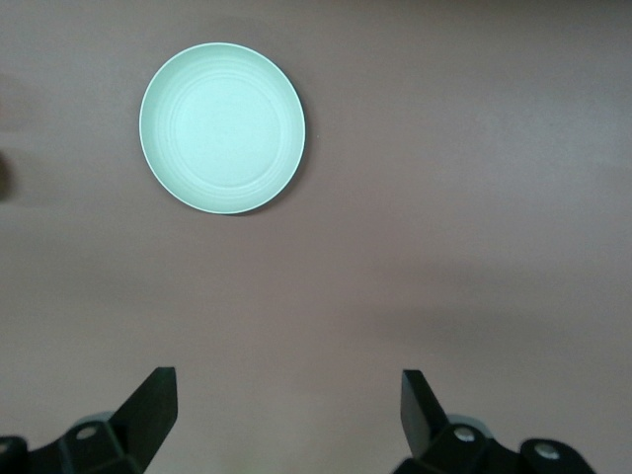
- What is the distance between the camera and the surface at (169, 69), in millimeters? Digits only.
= 504
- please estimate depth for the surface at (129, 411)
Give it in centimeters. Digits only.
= 11.6
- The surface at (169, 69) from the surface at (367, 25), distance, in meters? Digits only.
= 0.270
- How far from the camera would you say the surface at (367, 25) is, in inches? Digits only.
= 19.8
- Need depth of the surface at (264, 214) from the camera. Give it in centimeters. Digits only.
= 55.0
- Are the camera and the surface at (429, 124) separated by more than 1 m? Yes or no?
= no
